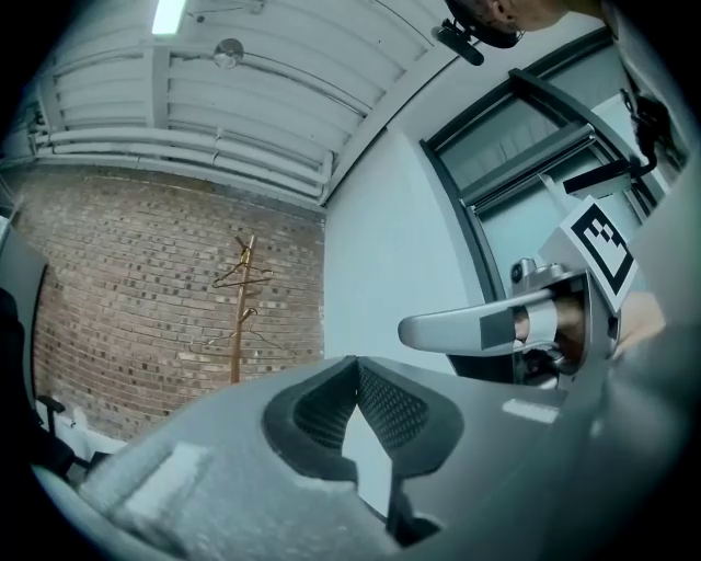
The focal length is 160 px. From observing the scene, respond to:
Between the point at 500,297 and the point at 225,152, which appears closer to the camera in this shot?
the point at 500,297

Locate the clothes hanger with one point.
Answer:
(237,282)

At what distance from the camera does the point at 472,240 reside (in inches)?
26.33

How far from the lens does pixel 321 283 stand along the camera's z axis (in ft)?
4.70

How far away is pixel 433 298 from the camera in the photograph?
584mm

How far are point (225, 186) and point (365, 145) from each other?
1282mm

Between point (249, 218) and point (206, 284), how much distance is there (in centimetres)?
64.3

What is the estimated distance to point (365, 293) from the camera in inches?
36.87

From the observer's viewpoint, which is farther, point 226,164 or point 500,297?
point 226,164

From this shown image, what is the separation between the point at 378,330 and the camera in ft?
2.63

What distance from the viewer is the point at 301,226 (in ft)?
4.92

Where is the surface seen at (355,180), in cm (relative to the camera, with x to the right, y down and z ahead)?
(2.9, -83.0, 127.5)

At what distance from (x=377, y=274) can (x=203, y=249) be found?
1240 mm

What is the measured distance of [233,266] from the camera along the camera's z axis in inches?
41.78

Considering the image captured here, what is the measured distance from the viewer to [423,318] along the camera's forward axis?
10.7 centimetres

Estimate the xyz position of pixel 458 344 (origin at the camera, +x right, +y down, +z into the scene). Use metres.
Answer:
(0.064, 0.040, 0.085)

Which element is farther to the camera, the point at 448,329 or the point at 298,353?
the point at 298,353

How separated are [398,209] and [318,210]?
1.11 m
